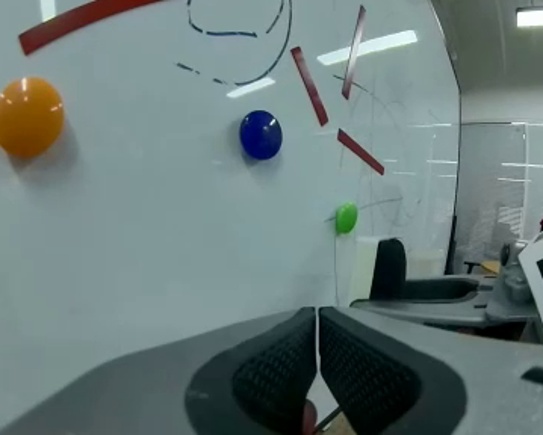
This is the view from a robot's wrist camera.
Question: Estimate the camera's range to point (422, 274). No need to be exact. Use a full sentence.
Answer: The distance between the lens and point (422, 274) is 48 centimeters.

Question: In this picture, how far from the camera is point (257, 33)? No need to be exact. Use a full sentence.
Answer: In this image, the depth of point (257, 33) is roughly 12 centimeters.

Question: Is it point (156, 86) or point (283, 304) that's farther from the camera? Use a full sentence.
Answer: Between point (156, 86) and point (283, 304), the one lying at greater depth is point (283, 304).

